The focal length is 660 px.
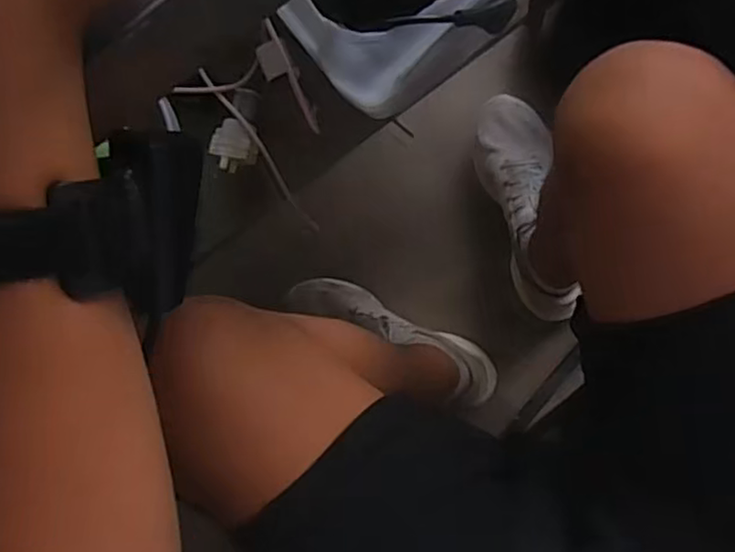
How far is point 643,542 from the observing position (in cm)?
41.2

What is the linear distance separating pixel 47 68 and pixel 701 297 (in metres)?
0.30

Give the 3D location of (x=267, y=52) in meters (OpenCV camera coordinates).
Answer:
(-0.098, -0.218, 0.647)

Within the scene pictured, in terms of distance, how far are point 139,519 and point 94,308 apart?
0.248ft

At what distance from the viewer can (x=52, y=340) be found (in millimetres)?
207

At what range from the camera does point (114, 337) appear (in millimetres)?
225

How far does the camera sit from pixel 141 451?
0.23 meters

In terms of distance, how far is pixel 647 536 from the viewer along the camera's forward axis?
16.21 inches

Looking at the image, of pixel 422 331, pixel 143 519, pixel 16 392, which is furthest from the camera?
pixel 422 331

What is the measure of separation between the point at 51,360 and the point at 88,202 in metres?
0.05

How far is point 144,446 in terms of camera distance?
0.23 metres

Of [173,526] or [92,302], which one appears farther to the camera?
[173,526]

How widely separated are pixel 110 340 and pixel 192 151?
0.08 metres

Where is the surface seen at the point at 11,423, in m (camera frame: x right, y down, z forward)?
(-0.109, 0.045, 0.204)

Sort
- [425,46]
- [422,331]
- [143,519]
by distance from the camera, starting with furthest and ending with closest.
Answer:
[422,331] > [425,46] > [143,519]

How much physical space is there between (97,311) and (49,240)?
2.9 centimetres

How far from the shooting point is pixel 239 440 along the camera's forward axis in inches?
14.88

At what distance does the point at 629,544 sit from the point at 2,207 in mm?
399

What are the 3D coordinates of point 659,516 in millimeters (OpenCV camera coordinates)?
(180, 148, 409)

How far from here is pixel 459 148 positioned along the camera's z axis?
0.86m

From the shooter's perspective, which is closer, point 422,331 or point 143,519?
point 143,519

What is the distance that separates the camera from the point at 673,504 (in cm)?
40.5

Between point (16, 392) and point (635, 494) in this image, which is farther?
point (635, 494)
